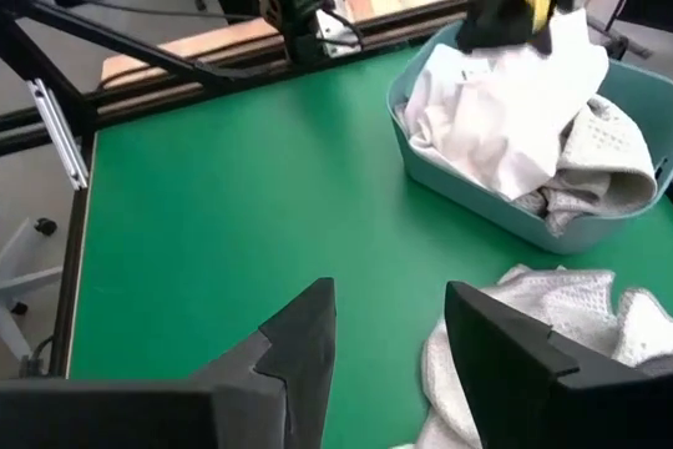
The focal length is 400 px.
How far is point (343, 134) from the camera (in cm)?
58.0
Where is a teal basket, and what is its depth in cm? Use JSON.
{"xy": [653, 100], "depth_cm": 43.5}
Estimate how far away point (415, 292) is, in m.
0.451
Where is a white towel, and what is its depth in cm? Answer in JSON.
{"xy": [499, 97], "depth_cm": 40.3}
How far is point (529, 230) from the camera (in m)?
0.435
